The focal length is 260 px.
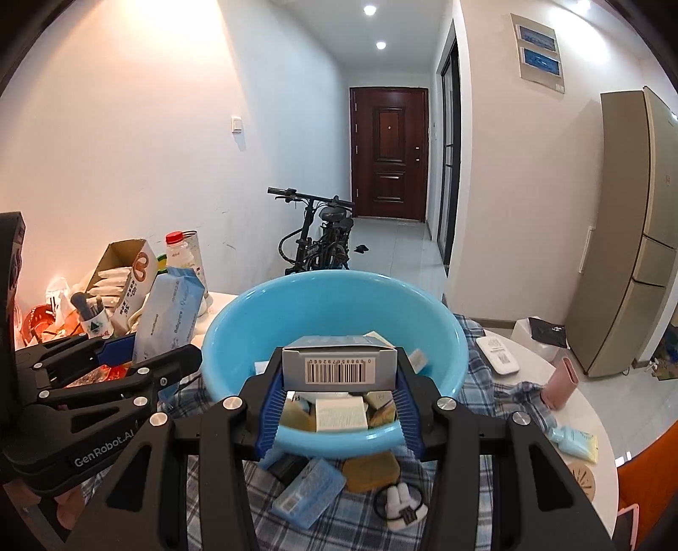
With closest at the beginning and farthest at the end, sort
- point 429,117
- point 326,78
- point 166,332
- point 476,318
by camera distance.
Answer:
point 166,332, point 476,318, point 326,78, point 429,117

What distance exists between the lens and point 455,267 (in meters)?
1.556

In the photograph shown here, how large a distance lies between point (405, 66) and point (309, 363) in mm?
4140

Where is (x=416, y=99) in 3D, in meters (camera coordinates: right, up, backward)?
(1.139, 2.734, -2.980)

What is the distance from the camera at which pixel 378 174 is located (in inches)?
145.68

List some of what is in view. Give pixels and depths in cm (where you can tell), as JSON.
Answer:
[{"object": "counter", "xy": [593, 415]}, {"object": "blue basin", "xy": [237, 339], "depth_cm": 31.8}, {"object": "barcoded grey box", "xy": [339, 367], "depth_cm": 10.0}]

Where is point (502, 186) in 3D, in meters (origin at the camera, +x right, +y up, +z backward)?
(0.909, 0.555, -1.161)

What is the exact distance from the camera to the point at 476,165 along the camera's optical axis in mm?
1160

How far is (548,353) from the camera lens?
113.0cm

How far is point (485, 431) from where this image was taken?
6.0 centimetres

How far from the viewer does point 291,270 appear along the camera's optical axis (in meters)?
1.470

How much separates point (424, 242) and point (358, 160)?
1.663 m

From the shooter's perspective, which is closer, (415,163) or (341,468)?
(341,468)

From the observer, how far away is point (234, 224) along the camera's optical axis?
4.383 ft

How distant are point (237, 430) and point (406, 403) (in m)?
0.057

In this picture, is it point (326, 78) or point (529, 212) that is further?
point (326, 78)

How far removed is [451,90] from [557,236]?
1688mm

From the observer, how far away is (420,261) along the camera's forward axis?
2630mm
